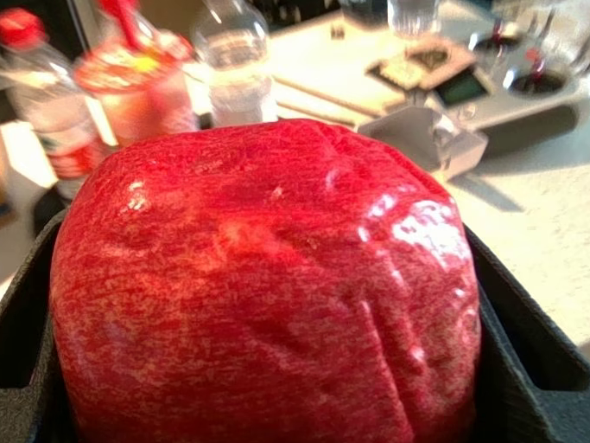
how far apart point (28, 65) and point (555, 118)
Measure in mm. About 491 mm.
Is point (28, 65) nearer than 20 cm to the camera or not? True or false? False.
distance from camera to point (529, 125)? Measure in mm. About 569 mm.
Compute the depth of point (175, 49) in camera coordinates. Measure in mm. About 439 mm.
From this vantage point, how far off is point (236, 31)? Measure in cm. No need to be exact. About 52 cm.
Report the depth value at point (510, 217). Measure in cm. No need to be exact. About 53 cm.
